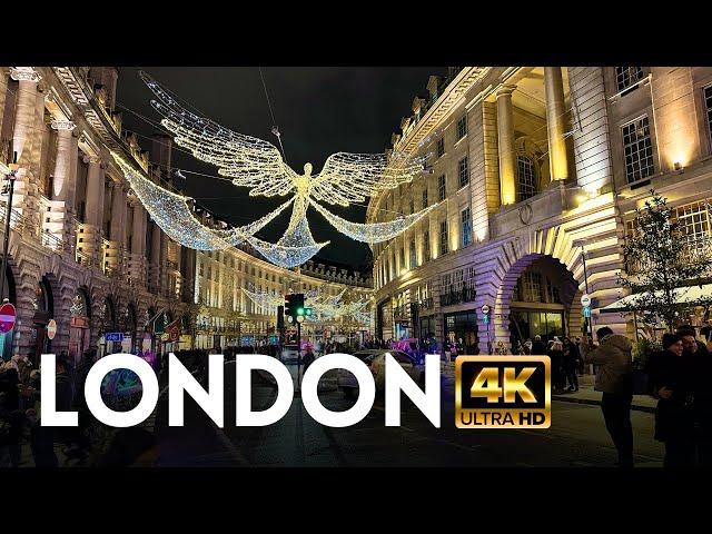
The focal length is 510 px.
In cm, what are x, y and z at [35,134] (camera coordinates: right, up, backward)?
(-1518, 629, -2409)

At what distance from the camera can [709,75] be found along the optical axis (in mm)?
16750

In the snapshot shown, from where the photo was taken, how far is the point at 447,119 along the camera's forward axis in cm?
3347

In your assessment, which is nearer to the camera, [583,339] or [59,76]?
[583,339]

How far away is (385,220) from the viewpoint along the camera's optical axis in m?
46.9

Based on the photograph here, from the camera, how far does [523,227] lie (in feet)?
81.1

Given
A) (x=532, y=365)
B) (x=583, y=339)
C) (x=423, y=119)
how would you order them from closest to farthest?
1. (x=532, y=365)
2. (x=583, y=339)
3. (x=423, y=119)

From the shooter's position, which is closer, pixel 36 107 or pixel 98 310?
pixel 36 107

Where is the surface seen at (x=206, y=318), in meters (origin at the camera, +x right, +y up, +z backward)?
(-20.37, -7.04, -69.38)

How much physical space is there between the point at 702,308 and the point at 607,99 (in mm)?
9298

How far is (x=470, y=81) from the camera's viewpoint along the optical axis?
29.6m

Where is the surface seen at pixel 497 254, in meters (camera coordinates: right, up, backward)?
(7.46, 0.67, -26.78)

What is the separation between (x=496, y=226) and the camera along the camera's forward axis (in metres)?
27.0

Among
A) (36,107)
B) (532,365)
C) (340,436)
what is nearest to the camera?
(532,365)

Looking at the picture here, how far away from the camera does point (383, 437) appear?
9.75m

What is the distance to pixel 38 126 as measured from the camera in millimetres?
24328

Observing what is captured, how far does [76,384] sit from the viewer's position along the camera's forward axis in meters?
7.80

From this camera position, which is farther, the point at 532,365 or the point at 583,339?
the point at 583,339

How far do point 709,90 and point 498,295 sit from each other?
522 inches

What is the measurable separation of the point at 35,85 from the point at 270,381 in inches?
724

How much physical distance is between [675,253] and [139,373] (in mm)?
14708

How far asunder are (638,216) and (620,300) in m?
3.08

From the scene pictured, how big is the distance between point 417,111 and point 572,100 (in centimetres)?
1756
